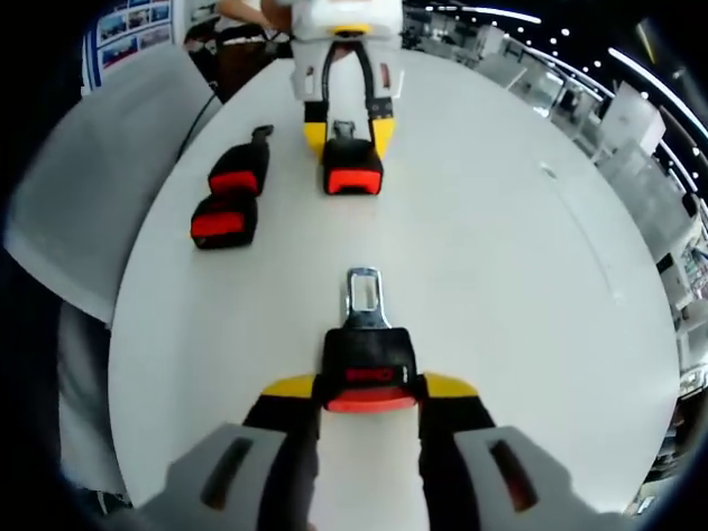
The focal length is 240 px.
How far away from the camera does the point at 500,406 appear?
0.123m

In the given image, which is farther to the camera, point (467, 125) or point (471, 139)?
point (467, 125)

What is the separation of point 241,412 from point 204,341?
0.053m

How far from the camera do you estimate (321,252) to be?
0.575 feet

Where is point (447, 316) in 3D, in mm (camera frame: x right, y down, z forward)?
(66, 36, 157)

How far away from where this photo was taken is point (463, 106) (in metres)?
0.417

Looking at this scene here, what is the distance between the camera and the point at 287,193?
0.204 meters

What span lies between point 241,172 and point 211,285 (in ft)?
0.309

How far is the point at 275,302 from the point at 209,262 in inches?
2.69

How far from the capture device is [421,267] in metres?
0.175

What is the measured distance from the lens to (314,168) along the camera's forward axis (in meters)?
0.226

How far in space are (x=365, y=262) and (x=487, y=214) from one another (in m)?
0.146

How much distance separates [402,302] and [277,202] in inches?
5.30

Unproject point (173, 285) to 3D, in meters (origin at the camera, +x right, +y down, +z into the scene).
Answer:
(-0.144, 0.015, 0.149)

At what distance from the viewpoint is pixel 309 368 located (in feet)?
0.434

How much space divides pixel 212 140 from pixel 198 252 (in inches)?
7.88

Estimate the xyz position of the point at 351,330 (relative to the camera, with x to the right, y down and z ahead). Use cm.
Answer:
(-0.1, 3.5, 12.7)

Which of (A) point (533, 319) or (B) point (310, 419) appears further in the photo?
(A) point (533, 319)

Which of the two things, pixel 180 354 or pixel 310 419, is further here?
pixel 180 354

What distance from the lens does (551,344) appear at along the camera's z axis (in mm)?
148

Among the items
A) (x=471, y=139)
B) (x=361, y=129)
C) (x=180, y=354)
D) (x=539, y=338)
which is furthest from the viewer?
(x=471, y=139)

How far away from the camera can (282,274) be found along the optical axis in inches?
6.42

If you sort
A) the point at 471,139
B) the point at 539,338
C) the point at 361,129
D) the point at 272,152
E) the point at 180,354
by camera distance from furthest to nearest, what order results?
1. the point at 471,139
2. the point at 361,129
3. the point at 272,152
4. the point at 539,338
5. the point at 180,354
